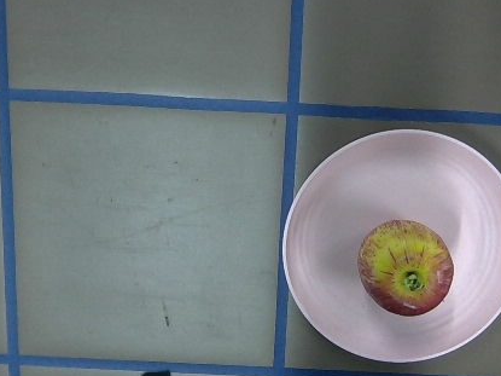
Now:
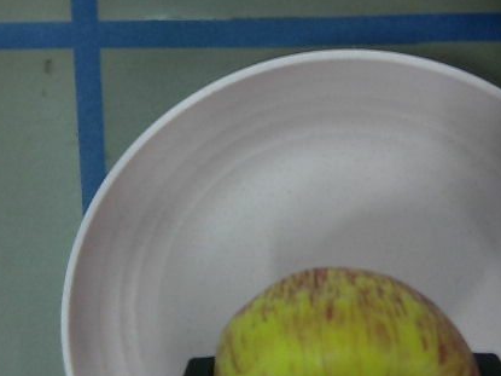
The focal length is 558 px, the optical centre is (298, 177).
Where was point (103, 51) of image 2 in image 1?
[299, 116]
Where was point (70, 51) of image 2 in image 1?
[284, 115]
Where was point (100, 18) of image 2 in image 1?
[300, 101]
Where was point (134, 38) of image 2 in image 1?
[314, 111]
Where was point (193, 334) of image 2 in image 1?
[329, 245]
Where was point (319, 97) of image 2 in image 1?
[398, 145]
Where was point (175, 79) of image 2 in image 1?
[331, 130]
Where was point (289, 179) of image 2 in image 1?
[379, 178]
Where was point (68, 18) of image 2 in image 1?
[285, 100]
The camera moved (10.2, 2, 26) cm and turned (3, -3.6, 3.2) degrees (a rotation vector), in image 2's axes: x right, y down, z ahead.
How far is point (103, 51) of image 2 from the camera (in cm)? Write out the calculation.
Match in image 1: (299, 116)
Lens distortion: small
With the camera's turn undone = (299, 116) rotated by (-3, 3.6, -3.2) degrees = (331, 144)
Parallax in x = 331 - 103 = 228 px
Pixels from centre = 331 - 298 = 33 px
Depth = (focal length × move right - pixels from centre × move ahead) / parallax = (558 × 10.2 - 33 × 26) / 228 = (5691.6 - 858) / 228 = 4833.6 / 228 = 21.2 cm
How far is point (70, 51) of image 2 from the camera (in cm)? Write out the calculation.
Match in image 1: (284, 115)
Lens distortion: small
With the camera's turn undone = (284, 115) rotated by (-3, 3.6, -3.2) degrees = (316, 144)
Parallax in x = 316 - 70 = 246 px
Pixels from centre = 316 - 298 = 18 px
Depth = (focal length × move right - pixels from centre × move ahead) / parallax = (558 × 10.2 - 18 × 26) / 246 = (5691.6 - 468) / 246 = 5223.6 / 246 = 21.2 cm
